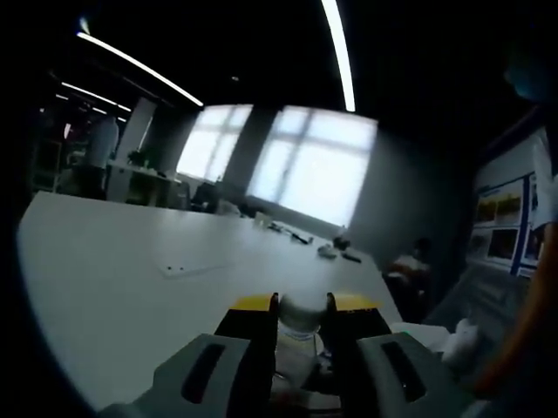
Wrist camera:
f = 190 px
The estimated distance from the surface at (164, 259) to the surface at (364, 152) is 9.0 feet.
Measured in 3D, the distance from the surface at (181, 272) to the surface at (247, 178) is 9.6 feet.
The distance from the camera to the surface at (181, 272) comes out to 1.2 feet.
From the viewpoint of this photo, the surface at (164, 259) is 1.2 feet away.
